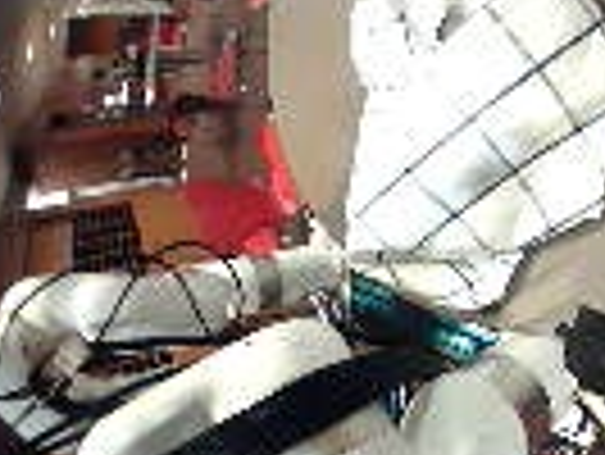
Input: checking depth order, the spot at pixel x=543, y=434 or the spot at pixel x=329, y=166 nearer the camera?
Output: spot at pixel x=543, y=434
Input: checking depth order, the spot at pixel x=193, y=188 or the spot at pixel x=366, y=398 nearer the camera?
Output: spot at pixel x=366, y=398
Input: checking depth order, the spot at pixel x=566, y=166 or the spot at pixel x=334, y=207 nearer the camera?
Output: spot at pixel x=566, y=166
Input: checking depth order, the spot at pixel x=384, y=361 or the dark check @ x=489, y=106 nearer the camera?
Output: spot at pixel x=384, y=361
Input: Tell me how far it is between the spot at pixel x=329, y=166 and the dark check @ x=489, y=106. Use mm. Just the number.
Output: 327
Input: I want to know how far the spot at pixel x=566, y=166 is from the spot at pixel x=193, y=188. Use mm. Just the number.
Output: 1482
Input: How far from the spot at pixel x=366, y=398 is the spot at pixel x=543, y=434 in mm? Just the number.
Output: 155
